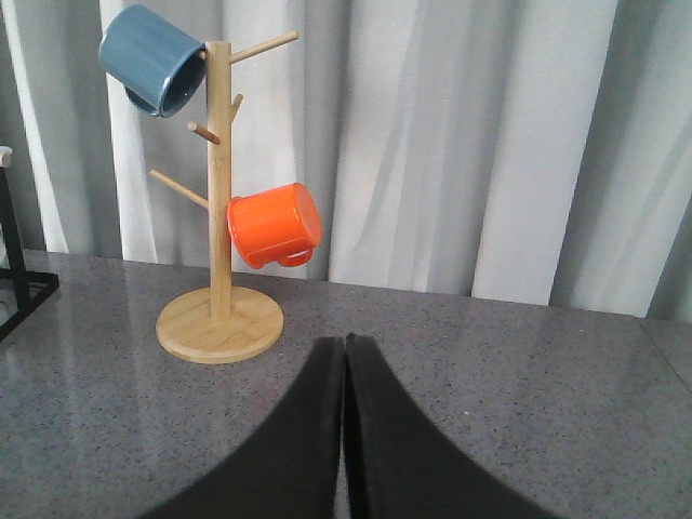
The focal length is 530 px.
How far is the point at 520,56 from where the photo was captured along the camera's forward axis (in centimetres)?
54.7

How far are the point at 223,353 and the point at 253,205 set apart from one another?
14.8 cm

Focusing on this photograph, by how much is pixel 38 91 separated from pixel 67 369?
0.316 m

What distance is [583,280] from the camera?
667mm

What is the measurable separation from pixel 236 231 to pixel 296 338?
0.476 ft

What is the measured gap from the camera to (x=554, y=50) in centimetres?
53.1

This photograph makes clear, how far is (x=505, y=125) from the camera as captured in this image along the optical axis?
22.88 inches

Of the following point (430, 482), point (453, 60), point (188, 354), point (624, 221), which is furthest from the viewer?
point (624, 221)

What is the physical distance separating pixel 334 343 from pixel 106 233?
68.2 cm

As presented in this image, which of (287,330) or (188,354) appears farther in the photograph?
(287,330)

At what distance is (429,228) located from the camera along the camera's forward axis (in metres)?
0.646

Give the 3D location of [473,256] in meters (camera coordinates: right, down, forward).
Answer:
(0.166, 0.012, 0.677)

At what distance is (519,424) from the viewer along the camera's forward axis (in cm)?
48.1

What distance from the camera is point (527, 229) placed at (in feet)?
2.054

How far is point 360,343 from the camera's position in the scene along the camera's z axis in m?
0.110

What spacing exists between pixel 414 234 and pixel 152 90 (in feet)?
1.114

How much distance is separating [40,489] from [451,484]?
42.1 centimetres

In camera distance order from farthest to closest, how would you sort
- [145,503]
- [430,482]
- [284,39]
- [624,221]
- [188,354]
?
[624,221] > [188,354] > [284,39] > [145,503] > [430,482]

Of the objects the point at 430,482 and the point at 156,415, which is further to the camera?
the point at 156,415

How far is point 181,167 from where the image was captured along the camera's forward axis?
665 mm

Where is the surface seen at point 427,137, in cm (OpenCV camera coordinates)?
(9.4, -12.1, 59.1)

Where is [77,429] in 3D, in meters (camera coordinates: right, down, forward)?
(-0.215, 0.148, 0.436)

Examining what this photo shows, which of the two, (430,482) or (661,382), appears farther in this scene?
(661,382)
